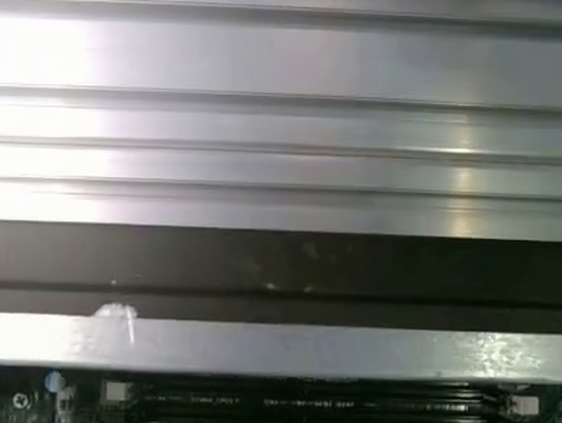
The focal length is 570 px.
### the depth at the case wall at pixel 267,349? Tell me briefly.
Roughly 7.0 cm from the viewpoint.

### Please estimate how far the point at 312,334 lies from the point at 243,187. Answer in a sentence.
It's about 19.1 cm.

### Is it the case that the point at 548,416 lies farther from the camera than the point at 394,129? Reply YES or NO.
NO.

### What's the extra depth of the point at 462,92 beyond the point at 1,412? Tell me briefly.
About 5.4 cm further away.

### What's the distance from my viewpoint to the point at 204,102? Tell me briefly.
Close to 25.7 cm.

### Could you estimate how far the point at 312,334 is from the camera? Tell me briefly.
About 7.0 cm from the camera.

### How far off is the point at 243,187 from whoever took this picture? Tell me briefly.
Roughly 25.8 cm.

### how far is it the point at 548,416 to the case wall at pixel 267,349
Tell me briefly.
Close to 19.3 cm.

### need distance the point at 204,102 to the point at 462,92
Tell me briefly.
~11.5 cm

